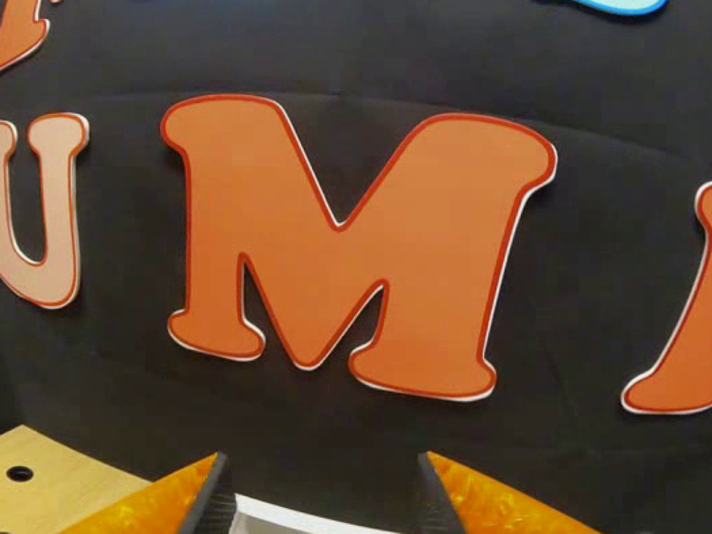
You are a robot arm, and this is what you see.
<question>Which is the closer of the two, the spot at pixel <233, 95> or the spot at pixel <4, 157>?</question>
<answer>spot at pixel <233, 95></answer>
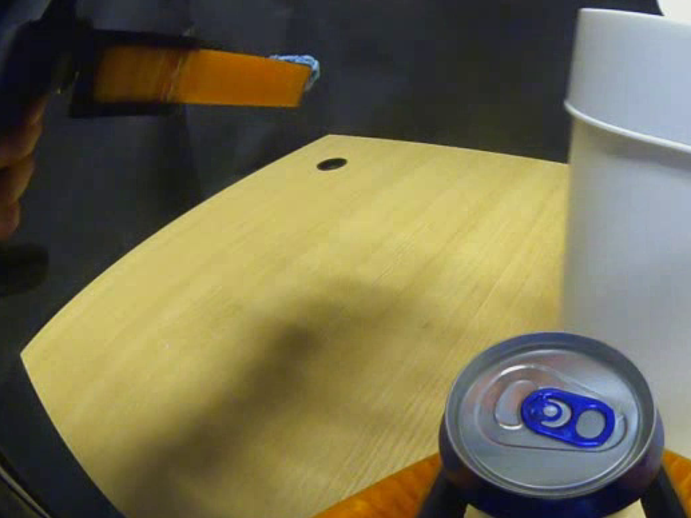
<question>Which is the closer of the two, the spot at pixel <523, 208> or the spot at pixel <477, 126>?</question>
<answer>spot at pixel <523, 208></answer>
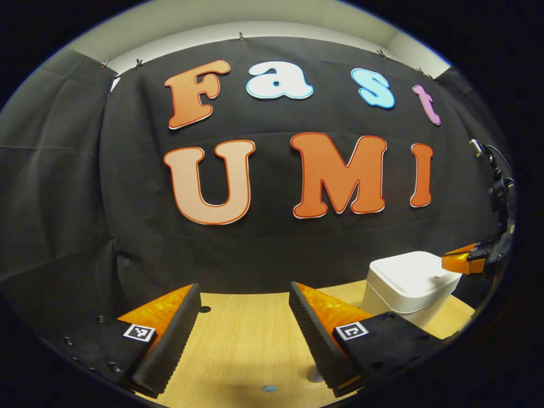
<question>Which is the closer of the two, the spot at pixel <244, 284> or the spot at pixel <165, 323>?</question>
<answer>spot at pixel <165, 323></answer>
